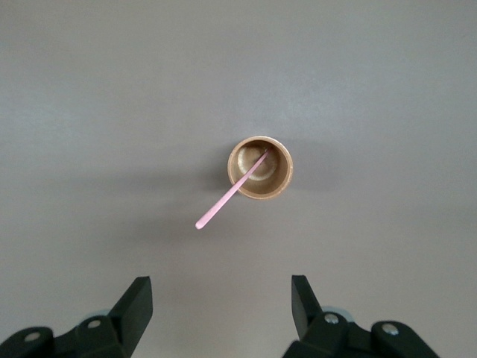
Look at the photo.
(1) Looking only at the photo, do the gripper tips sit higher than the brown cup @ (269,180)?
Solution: No.
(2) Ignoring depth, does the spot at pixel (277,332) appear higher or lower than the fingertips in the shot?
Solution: Lower.
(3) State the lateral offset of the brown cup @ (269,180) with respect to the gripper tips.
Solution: Right: 5.9 cm.
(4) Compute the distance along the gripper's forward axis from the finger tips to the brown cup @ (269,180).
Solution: 29.5 cm.
